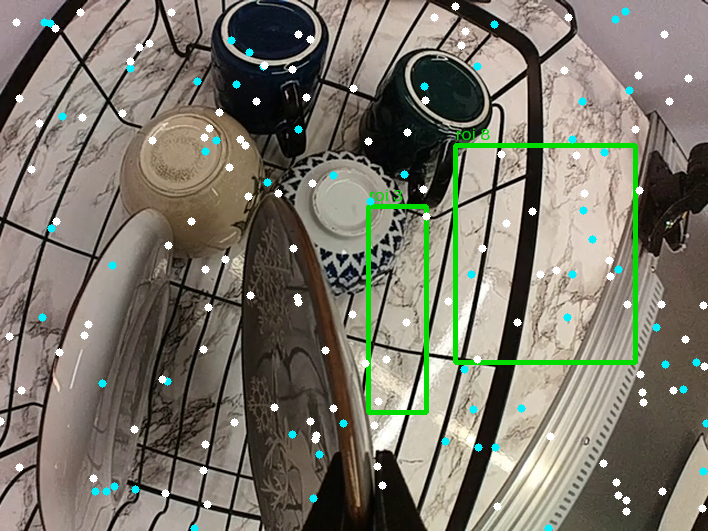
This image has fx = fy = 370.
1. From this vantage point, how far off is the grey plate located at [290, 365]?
Maybe 17.6 cm.
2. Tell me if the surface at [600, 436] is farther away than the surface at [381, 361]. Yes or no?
Yes.
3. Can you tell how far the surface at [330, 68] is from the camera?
Somewhere near 34.2 cm.
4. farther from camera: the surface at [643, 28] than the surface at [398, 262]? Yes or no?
Yes.
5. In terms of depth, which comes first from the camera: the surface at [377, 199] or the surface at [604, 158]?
That's the surface at [377, 199].
